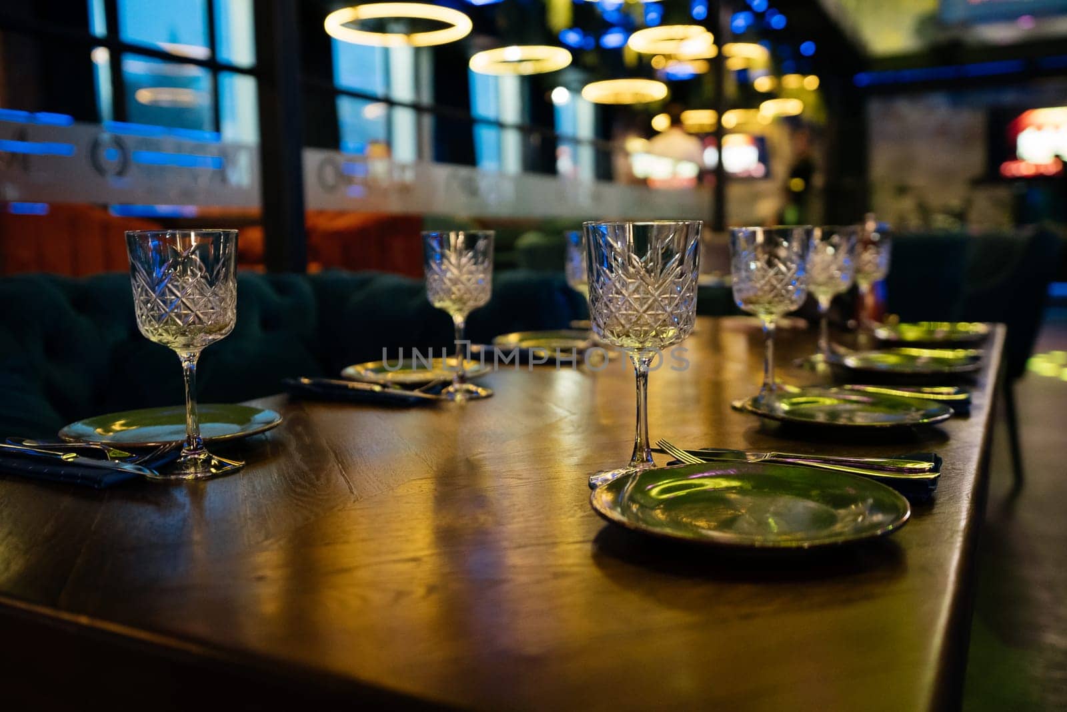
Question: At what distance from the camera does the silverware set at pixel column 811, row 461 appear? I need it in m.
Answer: About 1.025 m.

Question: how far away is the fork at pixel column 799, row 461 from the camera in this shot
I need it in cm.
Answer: 102.9 cm, roughly.

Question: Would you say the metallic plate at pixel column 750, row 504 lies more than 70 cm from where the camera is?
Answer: yes

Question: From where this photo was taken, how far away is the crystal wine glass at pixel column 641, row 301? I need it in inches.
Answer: Close to 40.9 in.

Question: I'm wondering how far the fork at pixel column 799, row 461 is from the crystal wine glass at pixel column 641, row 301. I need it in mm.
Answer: Just about 171 mm.

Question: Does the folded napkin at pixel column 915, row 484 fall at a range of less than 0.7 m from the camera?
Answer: no

